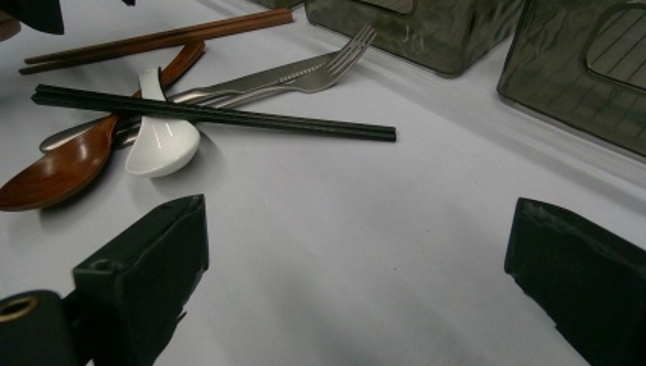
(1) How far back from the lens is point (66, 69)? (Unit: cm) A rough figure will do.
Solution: Its depth is about 30cm.
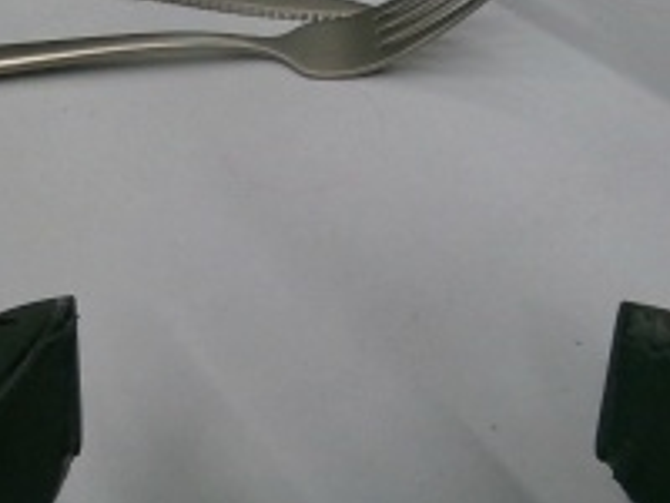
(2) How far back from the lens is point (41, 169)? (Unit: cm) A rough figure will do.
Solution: Its depth is about 17cm.
